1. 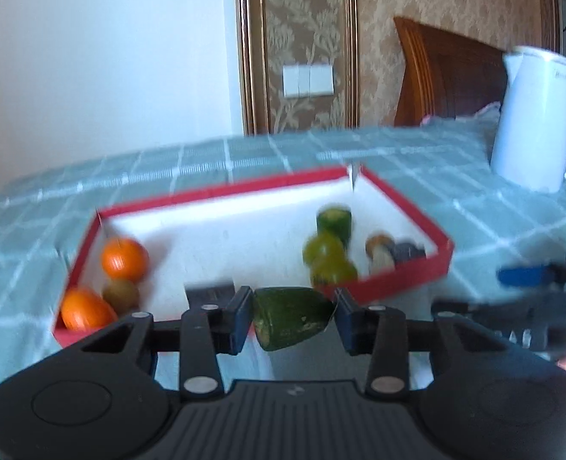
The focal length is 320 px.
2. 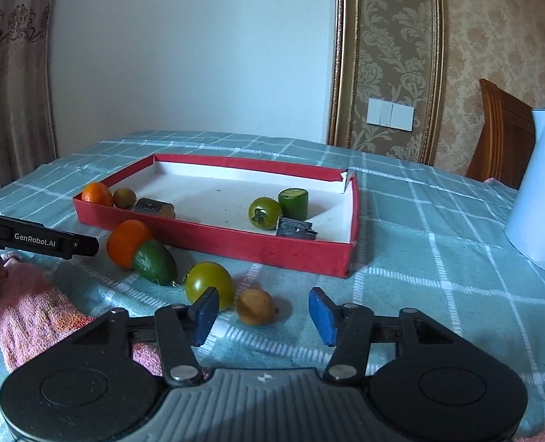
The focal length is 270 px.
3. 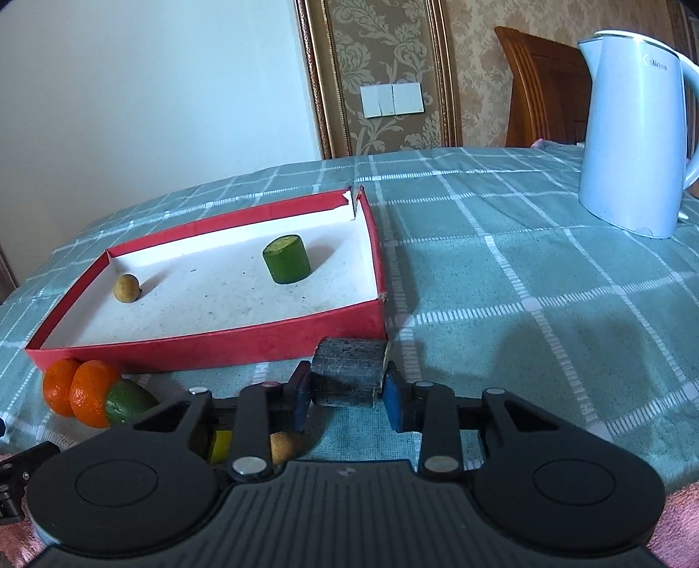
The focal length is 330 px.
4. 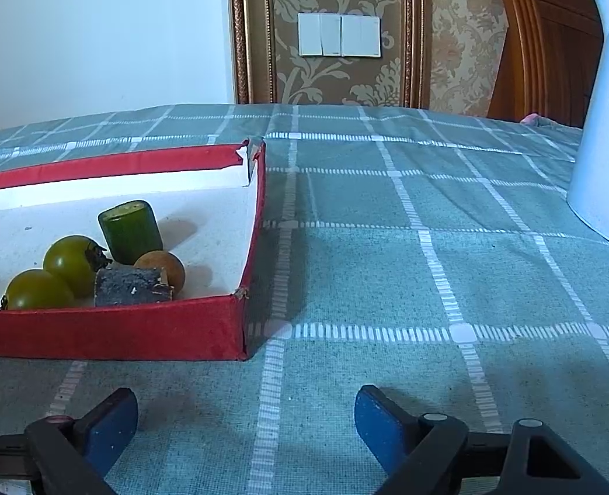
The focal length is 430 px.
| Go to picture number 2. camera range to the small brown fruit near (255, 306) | 16 cm |
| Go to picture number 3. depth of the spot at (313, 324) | 17 cm |
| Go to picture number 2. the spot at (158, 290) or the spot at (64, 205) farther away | the spot at (64, 205) |
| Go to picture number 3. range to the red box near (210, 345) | 17 cm |
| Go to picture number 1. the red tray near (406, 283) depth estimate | 23 cm |
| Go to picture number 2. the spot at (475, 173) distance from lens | 85 cm |
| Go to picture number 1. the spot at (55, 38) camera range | 56 cm |
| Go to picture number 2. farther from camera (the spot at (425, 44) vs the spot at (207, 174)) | the spot at (425, 44) |
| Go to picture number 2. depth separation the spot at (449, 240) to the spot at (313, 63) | 53 cm |
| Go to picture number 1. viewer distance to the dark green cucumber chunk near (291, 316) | 13 cm |
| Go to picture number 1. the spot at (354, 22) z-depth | 85 cm |
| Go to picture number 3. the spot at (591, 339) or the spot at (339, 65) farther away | the spot at (339, 65) |
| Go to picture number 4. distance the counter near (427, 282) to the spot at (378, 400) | 12 cm |
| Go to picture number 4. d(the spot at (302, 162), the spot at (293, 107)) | 23 cm |
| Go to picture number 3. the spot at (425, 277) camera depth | 24 cm |
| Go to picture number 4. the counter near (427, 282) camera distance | 24 cm |
